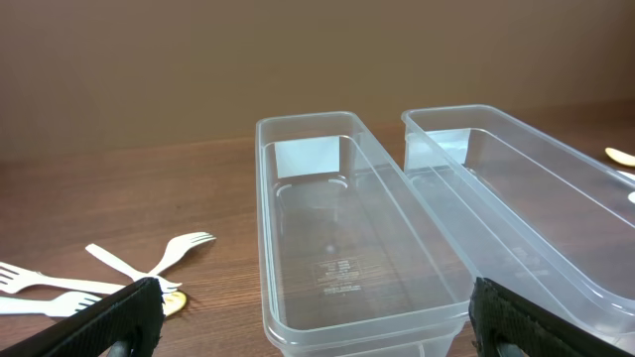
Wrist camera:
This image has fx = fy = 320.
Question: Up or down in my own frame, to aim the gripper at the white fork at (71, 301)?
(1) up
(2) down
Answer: 2

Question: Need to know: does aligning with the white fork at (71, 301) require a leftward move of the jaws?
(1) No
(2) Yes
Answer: 2

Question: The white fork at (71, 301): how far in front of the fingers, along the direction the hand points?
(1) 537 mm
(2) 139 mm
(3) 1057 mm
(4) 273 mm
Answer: 2

